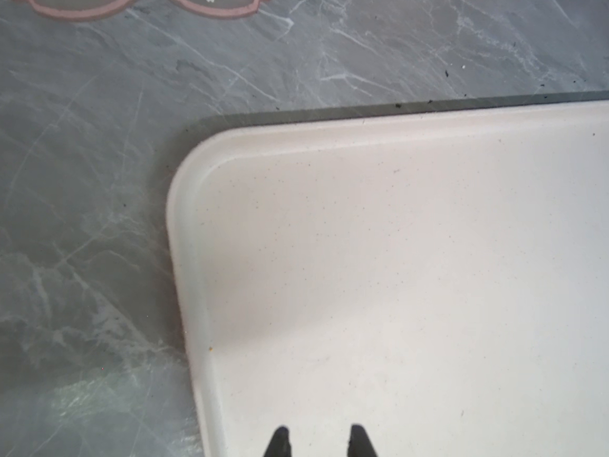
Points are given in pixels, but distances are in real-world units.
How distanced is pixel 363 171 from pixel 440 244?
0.186ft

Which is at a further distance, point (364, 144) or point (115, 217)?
point (364, 144)

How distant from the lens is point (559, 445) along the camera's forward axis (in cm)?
20.3

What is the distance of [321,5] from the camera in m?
0.180

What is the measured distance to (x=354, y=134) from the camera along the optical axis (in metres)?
0.174

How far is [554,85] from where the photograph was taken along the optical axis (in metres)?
0.216

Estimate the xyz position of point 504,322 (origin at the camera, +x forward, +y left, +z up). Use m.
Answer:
(0.197, -0.115, -0.051)

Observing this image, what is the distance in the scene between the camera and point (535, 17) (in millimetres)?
214

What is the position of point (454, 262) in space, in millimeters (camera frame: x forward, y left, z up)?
(190, -82, -17)

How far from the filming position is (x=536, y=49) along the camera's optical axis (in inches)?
8.40

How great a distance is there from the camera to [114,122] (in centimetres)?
15.5

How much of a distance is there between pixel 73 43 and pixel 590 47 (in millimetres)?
290

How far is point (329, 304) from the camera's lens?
17.2cm

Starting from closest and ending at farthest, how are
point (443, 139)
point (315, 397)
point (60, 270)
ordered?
point (60, 270)
point (315, 397)
point (443, 139)

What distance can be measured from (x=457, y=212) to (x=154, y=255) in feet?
0.505

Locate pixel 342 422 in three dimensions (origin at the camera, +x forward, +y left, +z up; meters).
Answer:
(0.171, -0.019, -0.090)

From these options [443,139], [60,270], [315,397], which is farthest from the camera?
[443,139]

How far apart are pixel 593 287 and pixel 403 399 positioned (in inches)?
5.68

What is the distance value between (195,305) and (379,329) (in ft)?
0.295

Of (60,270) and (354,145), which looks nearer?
(60,270)

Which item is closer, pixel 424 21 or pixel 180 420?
pixel 180 420

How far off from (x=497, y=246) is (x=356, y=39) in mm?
131

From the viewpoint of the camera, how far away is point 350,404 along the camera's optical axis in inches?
6.78
